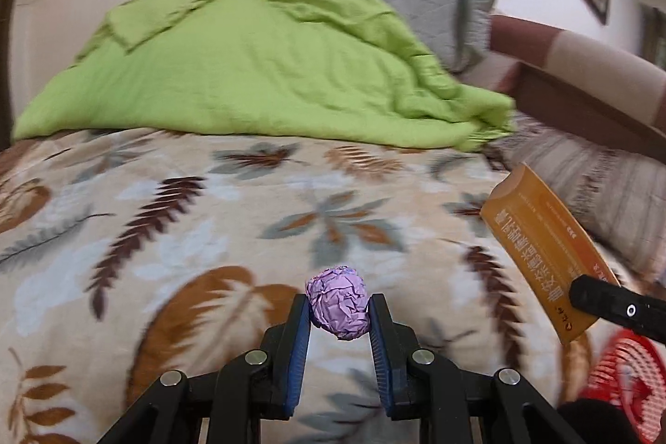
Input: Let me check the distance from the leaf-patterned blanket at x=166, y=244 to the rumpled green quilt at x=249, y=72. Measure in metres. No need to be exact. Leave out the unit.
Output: 0.42
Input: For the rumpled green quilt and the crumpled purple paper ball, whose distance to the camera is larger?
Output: rumpled green quilt
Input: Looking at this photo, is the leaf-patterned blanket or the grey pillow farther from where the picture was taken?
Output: grey pillow
